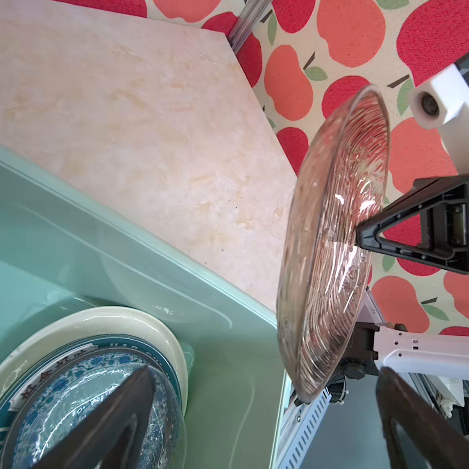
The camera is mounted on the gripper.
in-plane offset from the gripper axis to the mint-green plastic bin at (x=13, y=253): left: 27.5 cm, down: 6.3 cm
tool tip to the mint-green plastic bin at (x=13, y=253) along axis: 18.3 cm
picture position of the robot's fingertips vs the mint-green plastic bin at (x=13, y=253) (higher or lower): lower
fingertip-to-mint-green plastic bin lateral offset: left: 27.5 cm
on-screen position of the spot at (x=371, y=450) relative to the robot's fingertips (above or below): below
